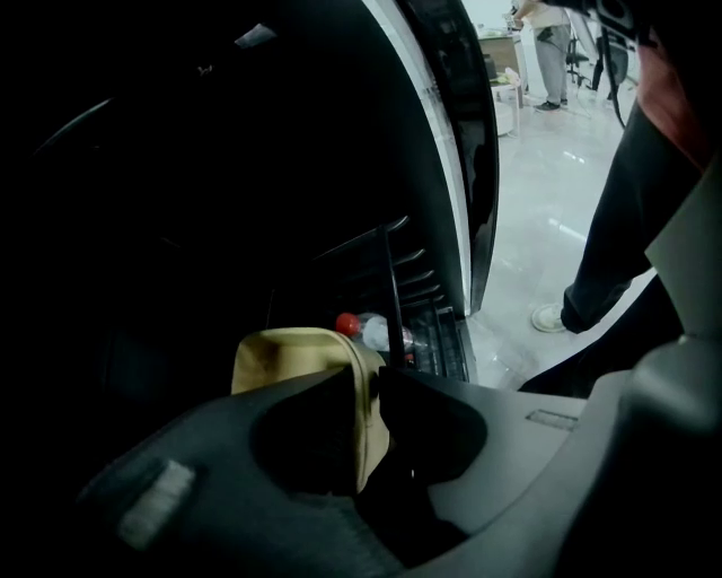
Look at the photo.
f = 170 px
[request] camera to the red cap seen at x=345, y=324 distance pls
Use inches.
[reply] Around 9.6 inches.
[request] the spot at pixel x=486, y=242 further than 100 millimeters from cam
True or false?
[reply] True.
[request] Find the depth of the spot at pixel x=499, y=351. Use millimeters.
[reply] Its depth is about 562 millimeters.
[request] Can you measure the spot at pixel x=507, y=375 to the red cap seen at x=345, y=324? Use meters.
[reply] My estimate is 0.722 meters.
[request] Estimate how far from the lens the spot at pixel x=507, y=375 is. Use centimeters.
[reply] The camera is 51.1 centimeters from the spot at pixel x=507, y=375.
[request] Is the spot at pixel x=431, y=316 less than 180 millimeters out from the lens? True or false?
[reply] False.
